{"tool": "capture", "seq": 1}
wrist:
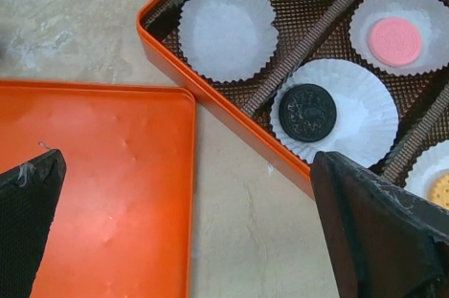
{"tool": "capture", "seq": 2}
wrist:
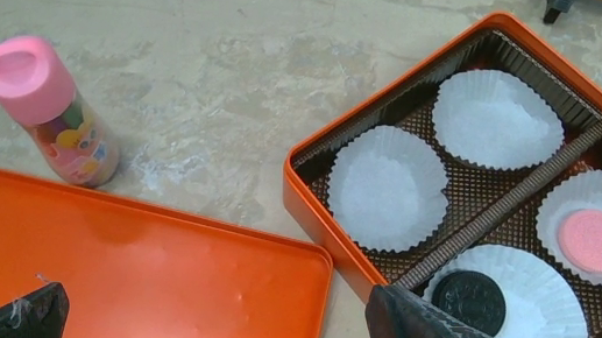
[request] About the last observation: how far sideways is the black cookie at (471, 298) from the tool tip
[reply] right 0.142 m
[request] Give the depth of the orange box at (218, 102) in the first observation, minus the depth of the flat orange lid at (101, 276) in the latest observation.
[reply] -0.062 m
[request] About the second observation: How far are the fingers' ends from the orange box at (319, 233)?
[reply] approximately 0.183 m
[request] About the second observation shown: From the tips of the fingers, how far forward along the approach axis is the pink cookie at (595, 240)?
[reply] approximately 0.127 m
